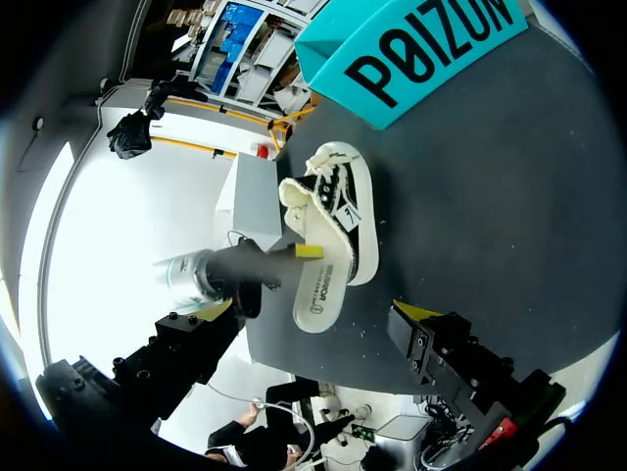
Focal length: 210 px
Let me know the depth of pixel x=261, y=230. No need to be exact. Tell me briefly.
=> It's 54 cm away.
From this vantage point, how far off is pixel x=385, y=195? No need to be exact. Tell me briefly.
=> 30 cm or so.
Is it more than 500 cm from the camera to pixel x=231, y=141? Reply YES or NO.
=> NO.
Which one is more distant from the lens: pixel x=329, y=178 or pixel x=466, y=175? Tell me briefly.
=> Pixel x=329, y=178, I'd say.
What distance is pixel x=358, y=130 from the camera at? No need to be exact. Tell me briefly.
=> About 36 cm.
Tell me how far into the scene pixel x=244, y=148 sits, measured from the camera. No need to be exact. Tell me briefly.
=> Close to 223 cm.
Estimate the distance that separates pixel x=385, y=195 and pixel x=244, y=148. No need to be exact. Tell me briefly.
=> Roughly 234 cm.
